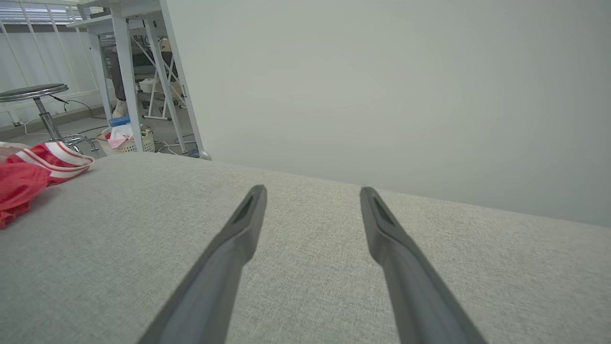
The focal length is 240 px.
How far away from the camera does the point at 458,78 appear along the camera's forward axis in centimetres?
41.3

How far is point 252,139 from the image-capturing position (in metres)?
0.68

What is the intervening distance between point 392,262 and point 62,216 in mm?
396

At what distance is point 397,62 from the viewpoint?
1.447ft

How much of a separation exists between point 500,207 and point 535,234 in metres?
0.30

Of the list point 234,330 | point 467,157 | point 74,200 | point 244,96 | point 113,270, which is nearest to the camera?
point 234,330

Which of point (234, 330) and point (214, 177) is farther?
point (214, 177)

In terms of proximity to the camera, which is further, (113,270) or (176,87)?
(176,87)

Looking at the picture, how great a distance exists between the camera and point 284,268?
202mm

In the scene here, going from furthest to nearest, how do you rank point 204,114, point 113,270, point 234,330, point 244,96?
point 204,114 > point 244,96 > point 113,270 > point 234,330

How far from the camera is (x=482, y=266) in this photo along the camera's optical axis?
7.88 inches

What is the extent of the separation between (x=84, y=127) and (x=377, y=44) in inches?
111.44

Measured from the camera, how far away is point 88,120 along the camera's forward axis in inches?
94.35

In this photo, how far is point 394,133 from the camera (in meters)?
0.51

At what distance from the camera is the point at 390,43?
43.2 centimetres

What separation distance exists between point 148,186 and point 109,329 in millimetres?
223

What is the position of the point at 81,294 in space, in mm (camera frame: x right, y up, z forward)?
(-185, -102, 185)

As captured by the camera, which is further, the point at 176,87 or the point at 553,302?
the point at 176,87

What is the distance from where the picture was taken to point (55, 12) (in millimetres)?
2067

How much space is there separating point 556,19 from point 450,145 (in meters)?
0.24

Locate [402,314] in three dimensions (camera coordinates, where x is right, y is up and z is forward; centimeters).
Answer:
(2.7, -3.9, 6.2)

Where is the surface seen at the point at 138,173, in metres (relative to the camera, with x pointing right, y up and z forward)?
(-0.279, -0.003, 0.387)

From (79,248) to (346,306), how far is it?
27.1 centimetres
